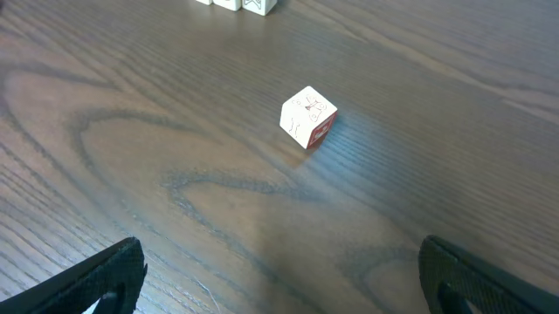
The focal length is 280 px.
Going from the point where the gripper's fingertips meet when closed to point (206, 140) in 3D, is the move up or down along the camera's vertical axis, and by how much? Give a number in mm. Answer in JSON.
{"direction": "up", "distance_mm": 46}

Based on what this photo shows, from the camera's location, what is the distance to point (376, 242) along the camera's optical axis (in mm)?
196

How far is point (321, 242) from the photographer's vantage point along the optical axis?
194 mm

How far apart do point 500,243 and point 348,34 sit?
23.0cm

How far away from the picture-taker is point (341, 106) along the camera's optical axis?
251 millimetres

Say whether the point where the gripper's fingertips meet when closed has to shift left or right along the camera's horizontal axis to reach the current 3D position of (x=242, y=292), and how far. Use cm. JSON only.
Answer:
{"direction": "left", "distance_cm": 2.1}

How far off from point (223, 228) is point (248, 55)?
16.6 centimetres

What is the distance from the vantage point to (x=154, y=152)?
217 millimetres

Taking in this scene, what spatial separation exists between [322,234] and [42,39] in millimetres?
308

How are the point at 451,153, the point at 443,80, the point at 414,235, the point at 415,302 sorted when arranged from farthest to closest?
the point at 443,80
the point at 451,153
the point at 414,235
the point at 415,302

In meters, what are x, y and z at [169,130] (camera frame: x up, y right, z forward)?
(0.020, -0.086, 0.227)

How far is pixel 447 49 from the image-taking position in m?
0.297

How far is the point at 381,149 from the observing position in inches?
9.16

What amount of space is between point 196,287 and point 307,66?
0.208 meters

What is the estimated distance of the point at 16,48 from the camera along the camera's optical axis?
25.6cm

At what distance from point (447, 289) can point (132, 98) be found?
0.817ft

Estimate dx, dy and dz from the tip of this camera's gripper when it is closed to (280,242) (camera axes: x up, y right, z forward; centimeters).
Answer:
(-2.4, 0.3, 9.7)

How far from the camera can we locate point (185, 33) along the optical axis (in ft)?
0.920

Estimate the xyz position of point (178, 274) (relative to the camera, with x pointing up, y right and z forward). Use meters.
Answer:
(-0.075, -0.062, 0.178)

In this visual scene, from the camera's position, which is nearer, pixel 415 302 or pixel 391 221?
pixel 415 302

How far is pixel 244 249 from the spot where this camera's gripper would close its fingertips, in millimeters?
99

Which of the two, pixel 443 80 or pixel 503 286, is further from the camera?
pixel 443 80

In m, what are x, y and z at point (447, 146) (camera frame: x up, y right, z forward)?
(0.007, 0.145, 0.239)

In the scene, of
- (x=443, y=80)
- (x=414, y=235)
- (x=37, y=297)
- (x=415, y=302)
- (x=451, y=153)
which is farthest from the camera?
(x=443, y=80)

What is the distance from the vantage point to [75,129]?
0.725 ft

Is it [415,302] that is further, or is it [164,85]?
[164,85]

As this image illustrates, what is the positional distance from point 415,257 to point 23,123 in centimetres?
31.1
